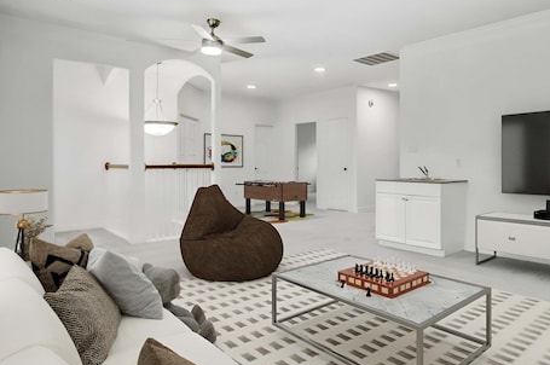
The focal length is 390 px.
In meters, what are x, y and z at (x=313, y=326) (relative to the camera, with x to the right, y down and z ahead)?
(0.27, 0.99, 2.69)

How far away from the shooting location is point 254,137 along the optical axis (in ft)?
32.8

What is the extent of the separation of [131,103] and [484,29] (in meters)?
4.59

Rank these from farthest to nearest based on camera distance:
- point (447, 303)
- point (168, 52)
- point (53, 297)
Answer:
1. point (168, 52)
2. point (447, 303)
3. point (53, 297)

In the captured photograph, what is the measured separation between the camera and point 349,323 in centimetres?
273

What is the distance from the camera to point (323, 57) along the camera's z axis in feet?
19.9

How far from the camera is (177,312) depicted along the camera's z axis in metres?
2.29

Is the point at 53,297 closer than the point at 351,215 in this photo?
Yes

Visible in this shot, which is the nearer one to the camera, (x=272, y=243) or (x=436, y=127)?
(x=272, y=243)

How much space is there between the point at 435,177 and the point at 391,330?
3070 mm

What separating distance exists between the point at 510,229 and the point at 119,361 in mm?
3855

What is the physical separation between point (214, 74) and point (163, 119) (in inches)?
74.7

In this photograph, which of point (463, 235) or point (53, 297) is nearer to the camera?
point (53, 297)

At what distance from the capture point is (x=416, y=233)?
4.78 m

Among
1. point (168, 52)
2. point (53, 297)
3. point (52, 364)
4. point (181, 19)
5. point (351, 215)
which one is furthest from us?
point (351, 215)

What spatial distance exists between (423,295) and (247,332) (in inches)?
45.5

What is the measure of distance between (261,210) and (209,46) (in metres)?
5.14

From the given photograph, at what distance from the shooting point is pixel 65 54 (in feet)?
15.8

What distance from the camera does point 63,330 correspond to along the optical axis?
1236 mm

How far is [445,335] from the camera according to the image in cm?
252

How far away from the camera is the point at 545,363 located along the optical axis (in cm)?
216

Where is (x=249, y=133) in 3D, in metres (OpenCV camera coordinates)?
(-0.63, -1.25, 9.88)

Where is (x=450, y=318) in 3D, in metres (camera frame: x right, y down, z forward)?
(1.26, 0.97, 2.77)
